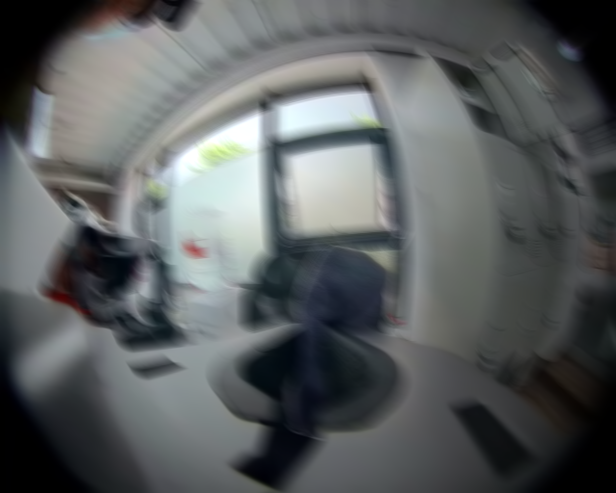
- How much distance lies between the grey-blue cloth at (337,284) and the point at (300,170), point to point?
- 133.3 centimetres.
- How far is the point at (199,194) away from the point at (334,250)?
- 189.7 centimetres.
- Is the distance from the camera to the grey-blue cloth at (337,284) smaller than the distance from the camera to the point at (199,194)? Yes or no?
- Yes.
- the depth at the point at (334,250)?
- 10.6 centimetres.
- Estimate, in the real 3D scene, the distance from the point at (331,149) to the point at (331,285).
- 137.3 centimetres.
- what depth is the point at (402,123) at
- 67.4 centimetres.
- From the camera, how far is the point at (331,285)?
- 9.9 centimetres.
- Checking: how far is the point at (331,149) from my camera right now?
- 113.1 centimetres.
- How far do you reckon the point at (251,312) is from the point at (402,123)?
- 138.4 centimetres.
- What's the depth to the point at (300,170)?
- 121.7 centimetres.
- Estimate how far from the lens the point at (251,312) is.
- 58.5 centimetres.
